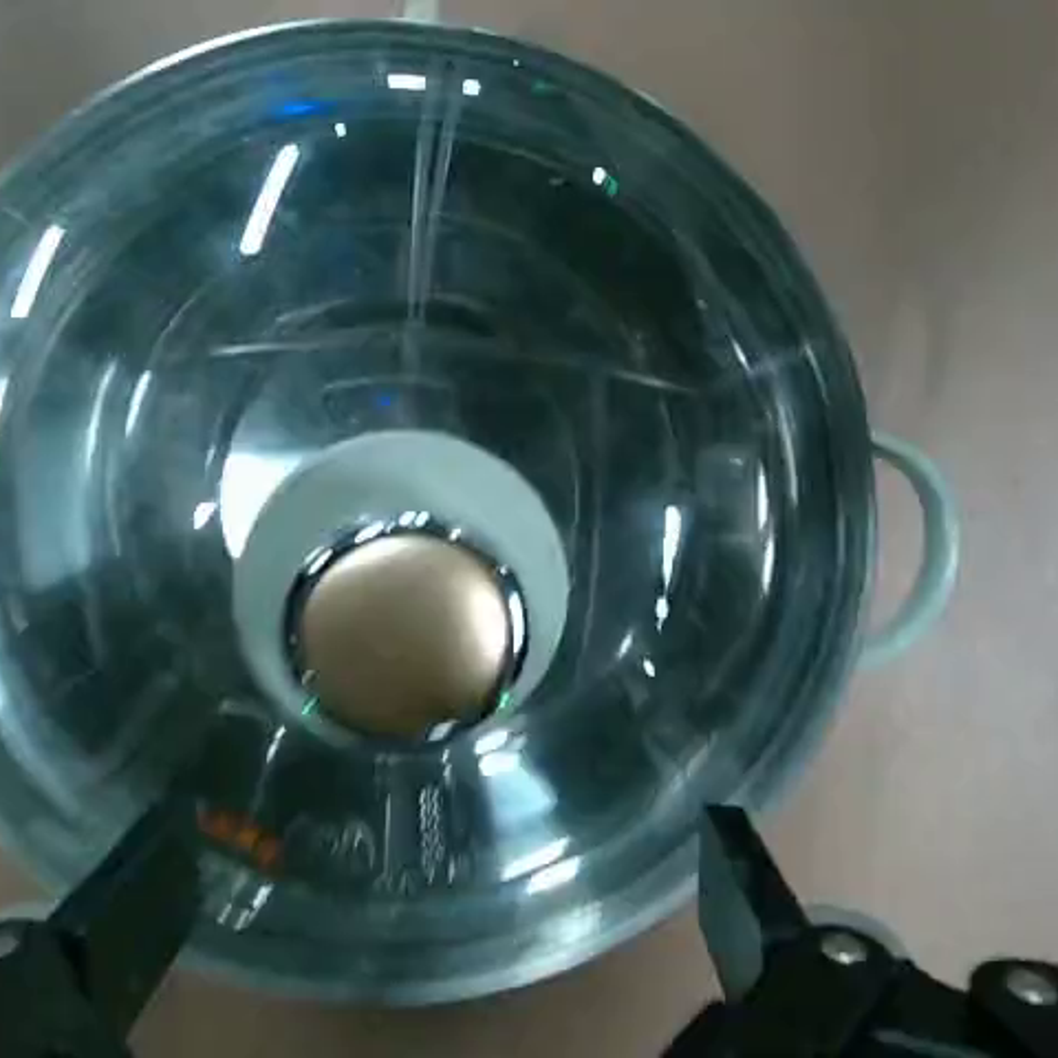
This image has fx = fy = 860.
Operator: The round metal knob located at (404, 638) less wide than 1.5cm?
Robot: no
